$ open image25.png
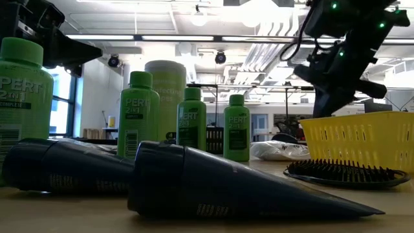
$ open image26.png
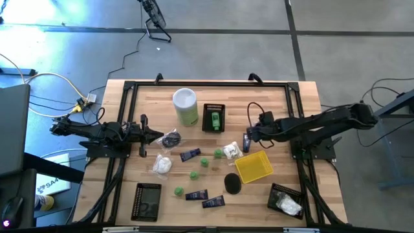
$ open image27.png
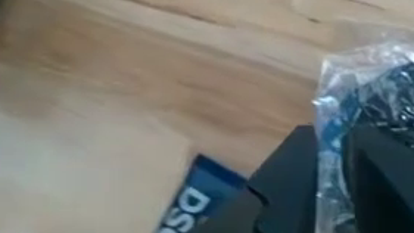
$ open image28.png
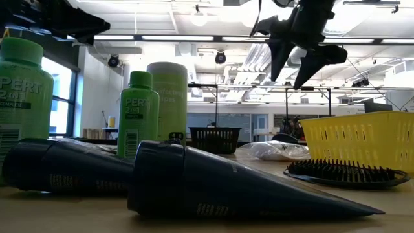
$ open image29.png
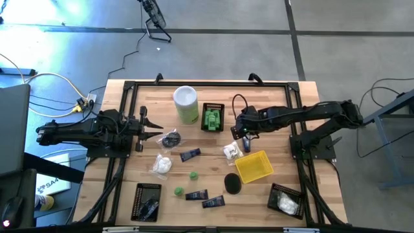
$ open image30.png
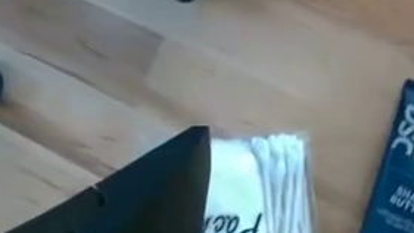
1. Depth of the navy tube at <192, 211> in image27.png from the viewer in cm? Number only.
18.9
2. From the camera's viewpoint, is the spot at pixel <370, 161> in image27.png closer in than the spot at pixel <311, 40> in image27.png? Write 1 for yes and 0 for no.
1
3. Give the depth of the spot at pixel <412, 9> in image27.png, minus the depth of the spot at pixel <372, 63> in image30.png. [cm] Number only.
-4.9
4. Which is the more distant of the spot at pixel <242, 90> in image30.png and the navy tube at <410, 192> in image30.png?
spot at pixel <242, 90> in image30.png
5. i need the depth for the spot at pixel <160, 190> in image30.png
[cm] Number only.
7.8
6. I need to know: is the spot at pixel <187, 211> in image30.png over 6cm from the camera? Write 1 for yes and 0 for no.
1
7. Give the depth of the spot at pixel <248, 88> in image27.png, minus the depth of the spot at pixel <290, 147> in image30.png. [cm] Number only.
-3.4
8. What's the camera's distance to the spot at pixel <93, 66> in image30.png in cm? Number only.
28.6
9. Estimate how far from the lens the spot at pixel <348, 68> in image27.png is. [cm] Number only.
17.2
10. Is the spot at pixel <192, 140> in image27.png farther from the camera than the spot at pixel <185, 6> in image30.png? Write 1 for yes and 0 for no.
0
